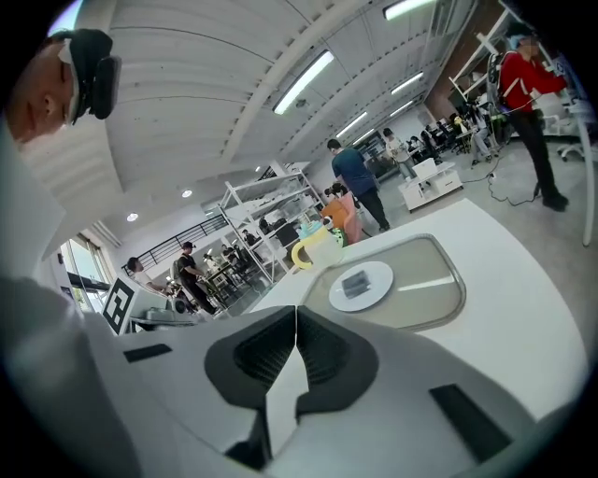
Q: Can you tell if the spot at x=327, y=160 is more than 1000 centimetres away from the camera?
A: No
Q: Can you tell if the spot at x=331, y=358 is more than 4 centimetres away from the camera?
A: Yes
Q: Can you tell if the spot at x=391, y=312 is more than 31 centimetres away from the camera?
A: No
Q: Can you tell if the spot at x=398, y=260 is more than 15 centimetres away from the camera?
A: Yes
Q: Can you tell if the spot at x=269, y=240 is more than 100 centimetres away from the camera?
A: Yes
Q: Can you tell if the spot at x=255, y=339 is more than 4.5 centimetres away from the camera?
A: Yes
